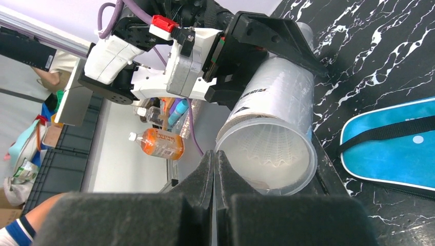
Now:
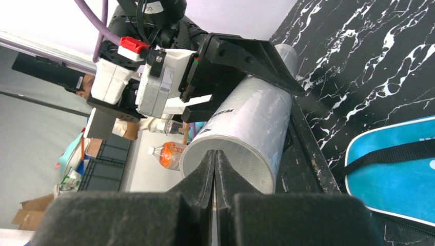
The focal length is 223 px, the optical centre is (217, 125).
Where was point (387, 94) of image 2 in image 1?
[375, 83]
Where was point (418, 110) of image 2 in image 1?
[402, 96]
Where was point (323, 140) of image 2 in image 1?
[317, 123]
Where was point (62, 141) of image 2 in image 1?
[11, 129]
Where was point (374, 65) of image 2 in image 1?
[363, 58]
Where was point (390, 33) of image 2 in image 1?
[378, 30]
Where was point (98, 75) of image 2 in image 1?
[98, 53]
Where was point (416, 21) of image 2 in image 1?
[400, 22]
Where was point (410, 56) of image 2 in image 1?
[395, 51]
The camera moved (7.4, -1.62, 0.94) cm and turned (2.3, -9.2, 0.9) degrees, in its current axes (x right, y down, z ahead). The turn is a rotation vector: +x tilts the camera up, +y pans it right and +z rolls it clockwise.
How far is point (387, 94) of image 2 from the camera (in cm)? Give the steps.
Match in image 1: (375, 83)
Lens distortion: small
Corrected for the turn = (375, 83) rotated by (-2.3, 9.2, -0.9) degrees = (434, 84)
Shift in x = 434 - 387 = 47 px
Pixels from centre = 434 - 217 = 217 px
Depth = (focal length * move right - pixels from centre * move ahead) / shift = (223 * 7.4 - 217 * 0.94) / 47 = (1650.2 - 203.98) / 47 = 1446.22 / 47 = 30.8 cm
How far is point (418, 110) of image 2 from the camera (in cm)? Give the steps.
Match in image 1: (402, 96)
Lens distortion: small
Corrected for the turn = (402, 96) rotated by (-2.3, 9.2, -0.9) degrees = (471, 97)
Shift in x = 471 - 418 = 53 px
Pixels from centre = 471 - 217 = 254 px
Depth = (focal length * move right - pixels from centre * move ahead) / shift = (223 * 7.4 - 254 * 0.94) / 53 = (1650.2 - 238.76) / 53 = 1411.44 / 53 = 26.6 cm
